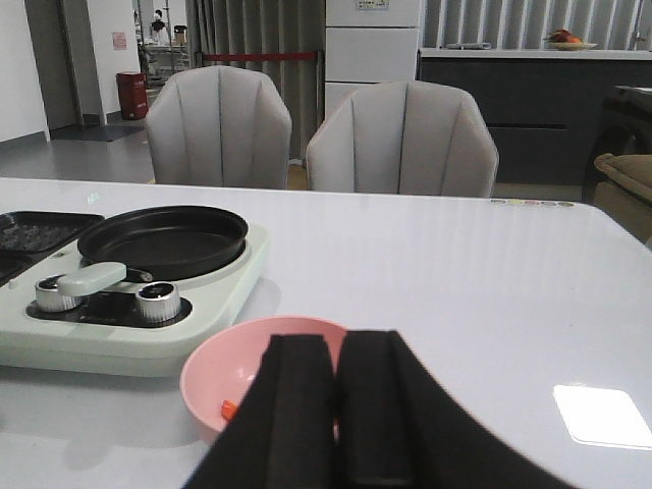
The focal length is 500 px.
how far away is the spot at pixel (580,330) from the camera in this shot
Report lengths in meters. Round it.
0.50
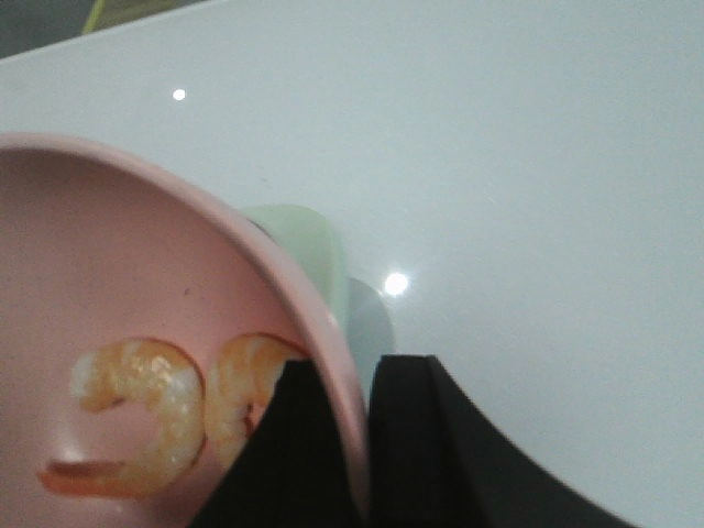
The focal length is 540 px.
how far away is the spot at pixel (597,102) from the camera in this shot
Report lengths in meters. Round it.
0.38
